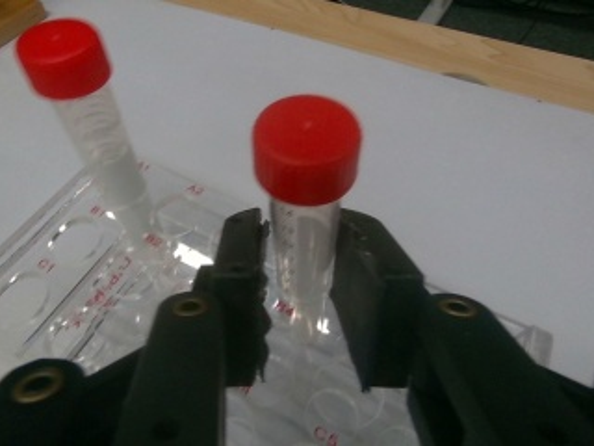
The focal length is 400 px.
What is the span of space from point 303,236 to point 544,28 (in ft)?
5.858

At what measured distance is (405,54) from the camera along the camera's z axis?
34.2cm

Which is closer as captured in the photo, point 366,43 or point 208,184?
point 208,184

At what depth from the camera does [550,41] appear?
143.8 cm

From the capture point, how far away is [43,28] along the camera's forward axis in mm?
95

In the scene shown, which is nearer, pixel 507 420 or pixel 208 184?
pixel 507 420

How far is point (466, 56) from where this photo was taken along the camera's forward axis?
1.123 feet

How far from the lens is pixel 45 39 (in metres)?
0.092

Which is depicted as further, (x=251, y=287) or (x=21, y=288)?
(x=21, y=288)

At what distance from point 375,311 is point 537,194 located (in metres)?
0.200

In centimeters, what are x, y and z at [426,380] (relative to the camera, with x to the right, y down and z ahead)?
(2.2, 2.8, 7.3)

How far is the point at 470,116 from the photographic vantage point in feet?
0.885

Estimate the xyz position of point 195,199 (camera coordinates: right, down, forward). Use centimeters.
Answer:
(-3.5, -0.8, 13.7)

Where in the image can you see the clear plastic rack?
[34,298]

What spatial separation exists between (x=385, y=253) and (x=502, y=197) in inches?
7.06

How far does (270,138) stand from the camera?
0.062m

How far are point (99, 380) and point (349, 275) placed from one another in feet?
0.168

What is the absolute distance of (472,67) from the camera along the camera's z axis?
33.3 centimetres
